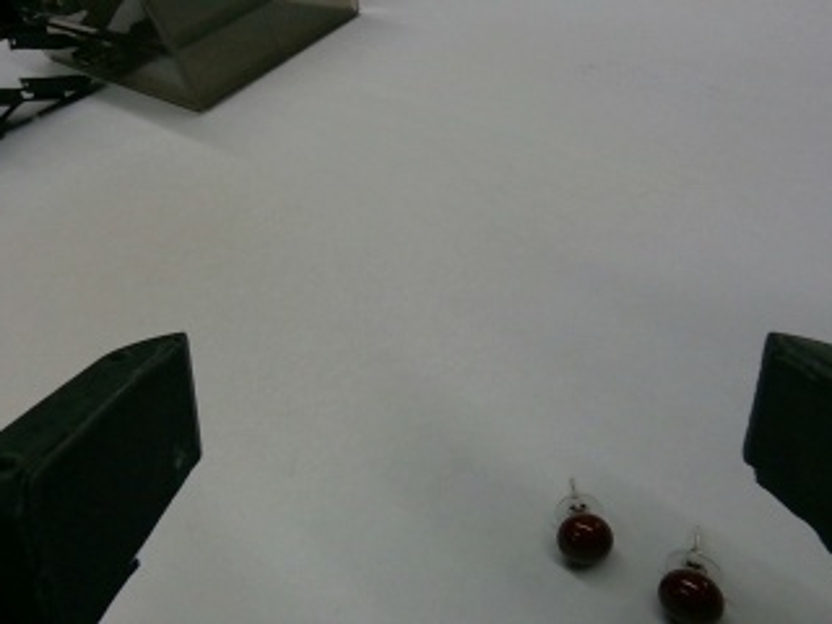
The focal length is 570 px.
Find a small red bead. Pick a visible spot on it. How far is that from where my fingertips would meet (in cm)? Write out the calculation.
Where the fingertips would meet: pixel (462, 344), depth: about 11.2 cm
Small red bead: pixel (692, 599), depth: about 10.9 cm
Ahead = object depth - fingertip depth = 10.9 - 11.2 = -0.3 cm
Right of the fingertips: about 4.5 cm
Down from the fingertips: about 5.0 cm
Distance = sqrt(ahead^2 + right^2 + down^2) = sqrt((-0.3)^2 + 4.5^2 + 5.0^2) = 6.7 cm
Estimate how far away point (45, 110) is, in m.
0.379
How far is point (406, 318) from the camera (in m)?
0.182
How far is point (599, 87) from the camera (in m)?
0.254
